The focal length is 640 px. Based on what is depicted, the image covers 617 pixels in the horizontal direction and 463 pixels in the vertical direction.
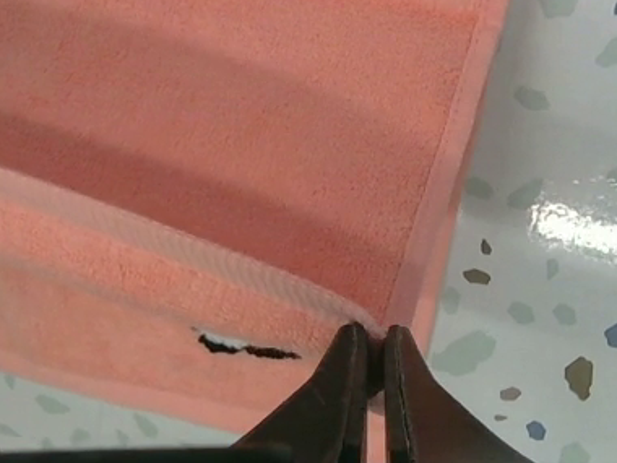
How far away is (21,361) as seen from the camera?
309 millimetres

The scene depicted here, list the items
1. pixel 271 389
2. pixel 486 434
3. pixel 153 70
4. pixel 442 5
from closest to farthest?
pixel 486 434
pixel 442 5
pixel 153 70
pixel 271 389

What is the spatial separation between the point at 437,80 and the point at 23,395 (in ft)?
0.814

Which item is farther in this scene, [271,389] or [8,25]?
[271,389]

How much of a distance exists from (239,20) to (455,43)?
0.069 meters

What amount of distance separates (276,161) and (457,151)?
0.185 feet

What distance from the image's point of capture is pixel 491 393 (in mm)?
252

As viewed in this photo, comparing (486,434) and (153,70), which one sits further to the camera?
(153,70)

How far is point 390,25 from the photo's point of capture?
202 mm

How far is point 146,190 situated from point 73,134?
34 mm

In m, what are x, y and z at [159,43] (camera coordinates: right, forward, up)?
(-0.048, 0.218, 0.061)

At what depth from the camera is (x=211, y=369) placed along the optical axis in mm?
280

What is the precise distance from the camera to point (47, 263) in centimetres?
18.4

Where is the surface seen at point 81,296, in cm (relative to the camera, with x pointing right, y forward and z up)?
(-9.6, 28.4, -2.8)

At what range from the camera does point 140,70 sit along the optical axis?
22.0 cm

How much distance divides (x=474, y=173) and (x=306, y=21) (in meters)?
0.077

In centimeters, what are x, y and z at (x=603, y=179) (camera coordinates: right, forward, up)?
(10.2, 21.3, 1.8)

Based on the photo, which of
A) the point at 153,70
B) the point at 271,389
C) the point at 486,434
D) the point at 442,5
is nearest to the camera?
the point at 486,434

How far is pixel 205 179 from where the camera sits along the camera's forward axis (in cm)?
21.0

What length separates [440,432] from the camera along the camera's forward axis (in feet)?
0.266

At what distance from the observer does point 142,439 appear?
1.013ft

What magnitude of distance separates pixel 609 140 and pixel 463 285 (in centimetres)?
7.4

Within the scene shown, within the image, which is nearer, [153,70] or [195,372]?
[153,70]
